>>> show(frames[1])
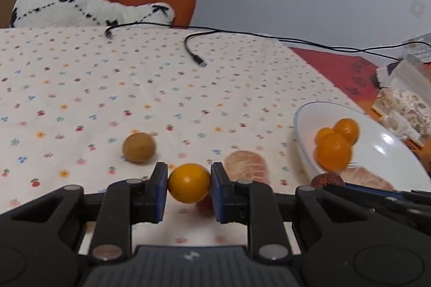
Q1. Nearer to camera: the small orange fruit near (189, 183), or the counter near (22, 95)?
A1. small orange fruit

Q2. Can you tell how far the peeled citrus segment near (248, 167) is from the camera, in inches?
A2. 9.4

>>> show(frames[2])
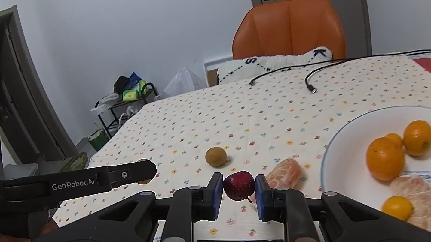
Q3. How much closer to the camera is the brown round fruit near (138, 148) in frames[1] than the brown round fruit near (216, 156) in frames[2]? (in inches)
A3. 2.1

